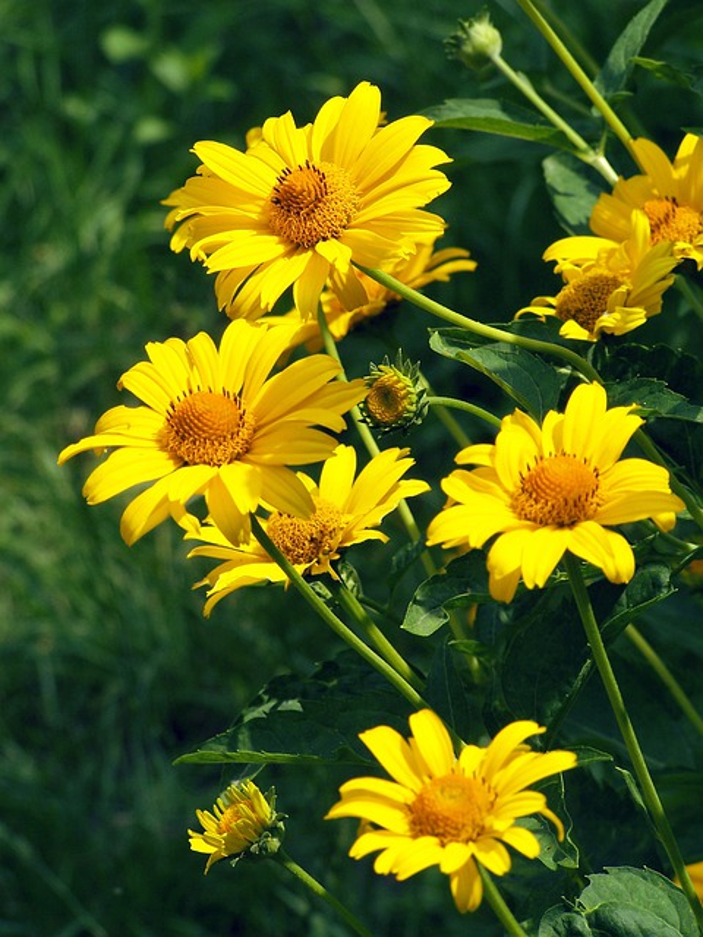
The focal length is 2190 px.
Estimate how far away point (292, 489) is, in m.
0.54
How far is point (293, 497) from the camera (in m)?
0.54
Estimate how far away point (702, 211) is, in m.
0.63
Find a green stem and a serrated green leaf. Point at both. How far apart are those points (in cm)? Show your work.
Green stem: at (479, 325), depth ≈ 56.3 cm
Serrated green leaf: at (309, 719), depth ≈ 57.9 cm
Gap in the image plane ≈ 11.2 cm
Depth gap = 57.9 − 56.3 = 1.6 cm
Distance = √(gap in the image plane² + depth gap²) = √(11.2² + 1.6²) = 11.3 cm
